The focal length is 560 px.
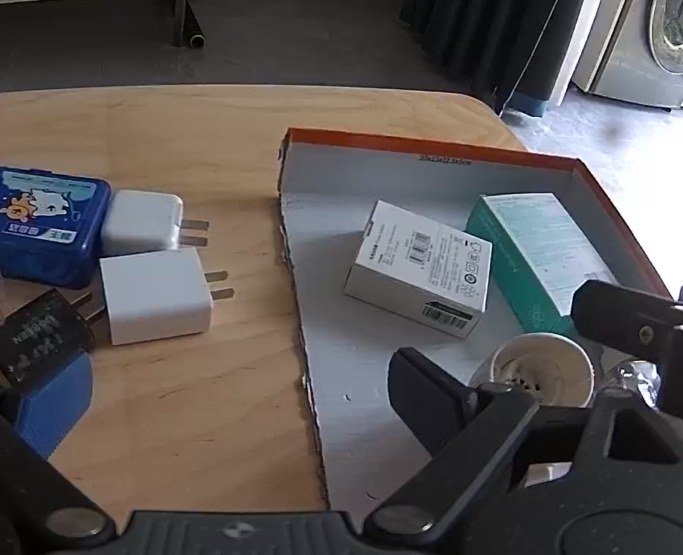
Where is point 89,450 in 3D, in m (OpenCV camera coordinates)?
(-0.091, 0.066, 0.187)

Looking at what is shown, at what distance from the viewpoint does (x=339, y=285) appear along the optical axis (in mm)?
273

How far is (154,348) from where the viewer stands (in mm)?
225

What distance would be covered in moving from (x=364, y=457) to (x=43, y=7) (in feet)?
4.404

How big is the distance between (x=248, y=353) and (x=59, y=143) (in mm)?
182

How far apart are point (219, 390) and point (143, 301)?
0.155ft

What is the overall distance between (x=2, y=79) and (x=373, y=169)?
3.059 feet

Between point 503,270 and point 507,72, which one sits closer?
point 503,270

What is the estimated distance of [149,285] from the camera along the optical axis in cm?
22.0

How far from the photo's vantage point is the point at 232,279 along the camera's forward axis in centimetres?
26.1

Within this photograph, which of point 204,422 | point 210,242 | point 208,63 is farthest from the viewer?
point 208,63

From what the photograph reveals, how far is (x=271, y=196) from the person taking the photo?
1.014ft

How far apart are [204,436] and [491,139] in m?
0.322

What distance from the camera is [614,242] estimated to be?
1.012 feet

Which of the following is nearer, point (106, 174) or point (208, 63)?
point (106, 174)

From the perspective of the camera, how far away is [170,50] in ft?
3.514

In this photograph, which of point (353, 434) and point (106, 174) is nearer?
point (353, 434)

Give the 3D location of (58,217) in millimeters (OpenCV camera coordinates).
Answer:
(-124, -26, 224)

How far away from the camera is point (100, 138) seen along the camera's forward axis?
0.312 m

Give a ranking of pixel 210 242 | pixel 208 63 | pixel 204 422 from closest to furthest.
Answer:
pixel 204 422 → pixel 210 242 → pixel 208 63

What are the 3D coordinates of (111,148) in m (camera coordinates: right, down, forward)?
(-0.135, -0.077, 0.307)

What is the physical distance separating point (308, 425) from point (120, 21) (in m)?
1.195

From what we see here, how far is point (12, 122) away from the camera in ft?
0.998
